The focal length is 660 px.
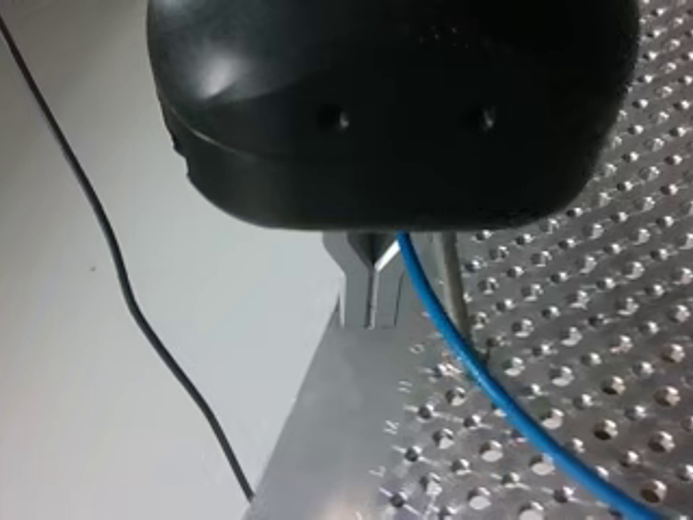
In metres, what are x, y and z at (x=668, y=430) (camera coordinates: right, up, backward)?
(0.124, -0.066, -0.259)

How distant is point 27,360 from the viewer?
1283 millimetres

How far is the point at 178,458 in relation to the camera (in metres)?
1.06

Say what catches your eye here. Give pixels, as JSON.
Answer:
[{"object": "cable", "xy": [488, 384]}, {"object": "loose black wire", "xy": [124, 293]}]

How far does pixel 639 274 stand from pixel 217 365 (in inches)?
36.23

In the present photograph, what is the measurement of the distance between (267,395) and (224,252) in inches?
13.41

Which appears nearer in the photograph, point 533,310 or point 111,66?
point 533,310

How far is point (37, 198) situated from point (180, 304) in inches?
24.41

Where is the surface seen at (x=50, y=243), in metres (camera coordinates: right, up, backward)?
(-0.676, 0.037, -1.487)

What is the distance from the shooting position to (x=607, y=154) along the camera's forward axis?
0.35 meters

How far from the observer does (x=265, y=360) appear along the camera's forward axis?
1111mm

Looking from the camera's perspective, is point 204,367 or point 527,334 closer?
point 527,334

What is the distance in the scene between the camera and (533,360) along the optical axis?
0.950 ft

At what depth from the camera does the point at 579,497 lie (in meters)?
0.25

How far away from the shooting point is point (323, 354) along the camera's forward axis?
1.044 ft

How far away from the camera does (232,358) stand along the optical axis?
1131mm

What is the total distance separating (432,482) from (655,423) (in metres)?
0.09

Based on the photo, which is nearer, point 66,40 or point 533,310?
point 533,310
